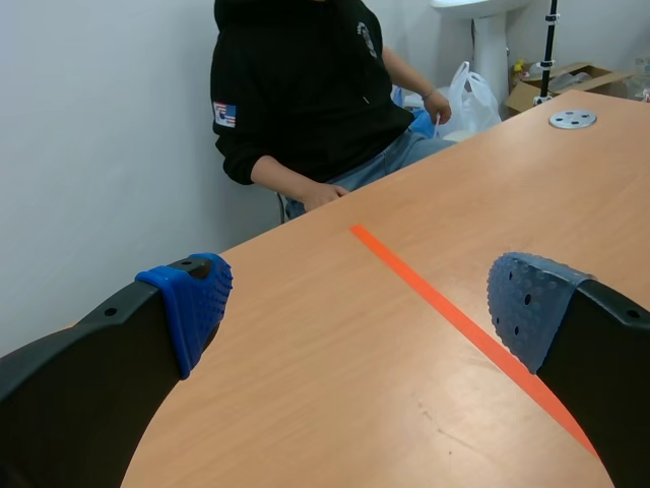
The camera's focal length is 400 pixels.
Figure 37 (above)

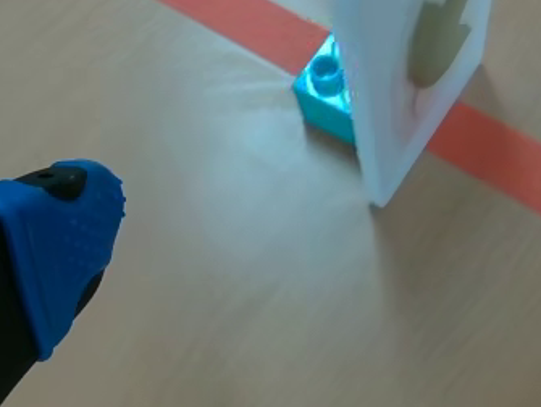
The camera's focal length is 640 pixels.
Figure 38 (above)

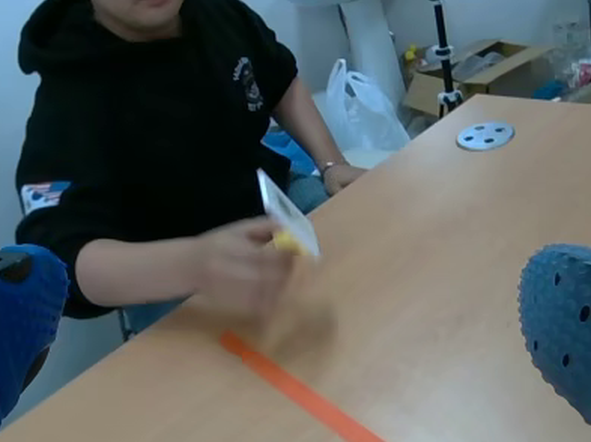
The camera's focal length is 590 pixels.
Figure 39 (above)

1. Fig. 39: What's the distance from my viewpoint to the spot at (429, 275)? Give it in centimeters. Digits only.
62.3
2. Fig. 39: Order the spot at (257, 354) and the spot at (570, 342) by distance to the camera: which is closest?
spot at (570, 342)
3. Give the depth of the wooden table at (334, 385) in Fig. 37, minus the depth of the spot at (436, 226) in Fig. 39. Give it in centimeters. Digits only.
-28.5
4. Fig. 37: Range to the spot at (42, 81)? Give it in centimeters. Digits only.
71.1
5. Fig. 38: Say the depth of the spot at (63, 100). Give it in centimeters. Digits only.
20.2
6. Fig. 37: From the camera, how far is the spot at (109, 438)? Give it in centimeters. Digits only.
7.7
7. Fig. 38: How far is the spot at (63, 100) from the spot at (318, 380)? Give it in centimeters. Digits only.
11.6
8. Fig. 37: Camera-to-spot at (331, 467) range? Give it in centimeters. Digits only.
34.5
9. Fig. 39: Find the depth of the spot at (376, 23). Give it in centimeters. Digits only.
233.2
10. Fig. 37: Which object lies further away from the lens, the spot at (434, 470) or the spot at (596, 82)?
spot at (596, 82)
